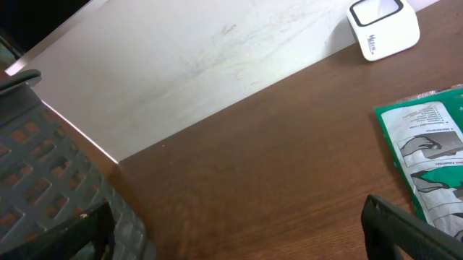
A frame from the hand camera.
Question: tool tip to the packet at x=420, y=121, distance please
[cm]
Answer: That's about 27.7 cm.

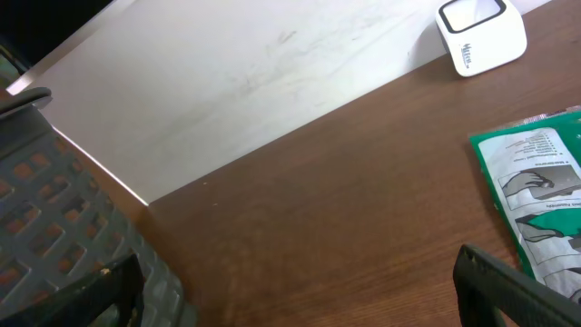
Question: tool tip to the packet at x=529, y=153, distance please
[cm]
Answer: That's about 27.7 cm.

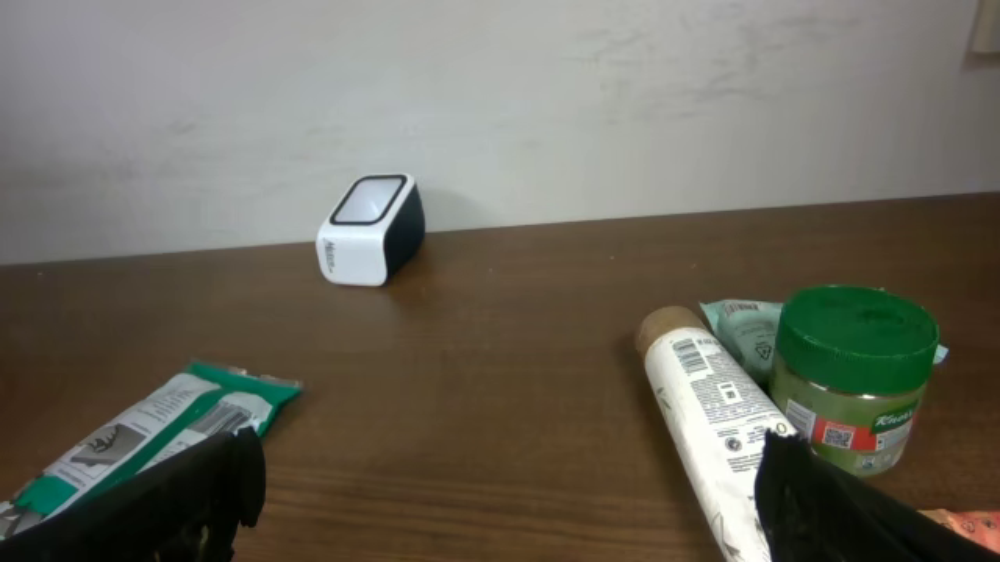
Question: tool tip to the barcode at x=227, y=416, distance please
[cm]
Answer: That's about 35.2 cm.

